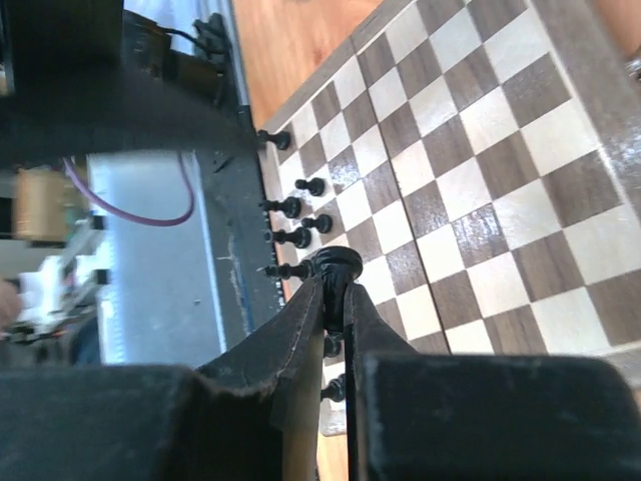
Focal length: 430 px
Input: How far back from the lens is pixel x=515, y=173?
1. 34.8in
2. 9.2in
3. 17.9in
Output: 2.
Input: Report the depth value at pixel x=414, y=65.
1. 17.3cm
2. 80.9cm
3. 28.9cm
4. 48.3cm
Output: 3.
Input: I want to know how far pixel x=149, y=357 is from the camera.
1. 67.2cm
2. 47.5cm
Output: 1.
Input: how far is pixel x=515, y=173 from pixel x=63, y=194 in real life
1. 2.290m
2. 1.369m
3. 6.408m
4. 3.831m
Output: 4.
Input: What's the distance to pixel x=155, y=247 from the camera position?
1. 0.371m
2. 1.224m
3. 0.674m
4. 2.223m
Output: 3.
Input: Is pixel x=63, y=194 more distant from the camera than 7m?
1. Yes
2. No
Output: 2.
